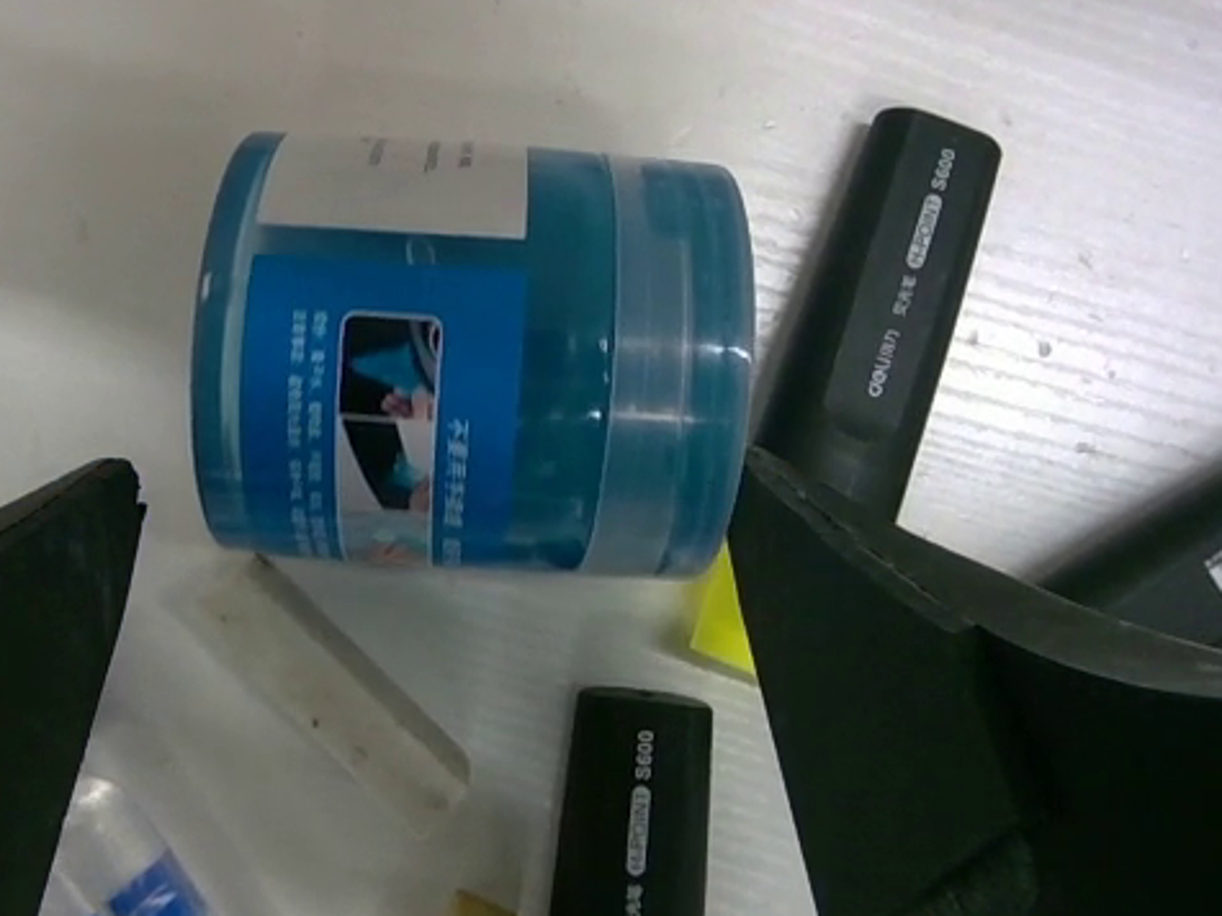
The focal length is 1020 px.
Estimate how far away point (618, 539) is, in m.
0.133
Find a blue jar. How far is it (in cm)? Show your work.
Pixel: (474, 351)
Opposite edges: (193, 341), (751, 369)
Apparent span = sqrt((751 - 193)^2 + (369 - 341)^2) = 559 px
Real span: about 7.0 cm
Depth = focal length * real span / apparent span = 1020 * 7.0 / 559 = 12.8 cm
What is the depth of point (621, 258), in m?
0.130
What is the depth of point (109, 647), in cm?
13.7
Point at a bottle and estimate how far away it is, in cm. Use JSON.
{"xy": [119, 896], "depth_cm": 16.9}
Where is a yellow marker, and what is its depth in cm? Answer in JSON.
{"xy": [721, 626], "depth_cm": 17.6}
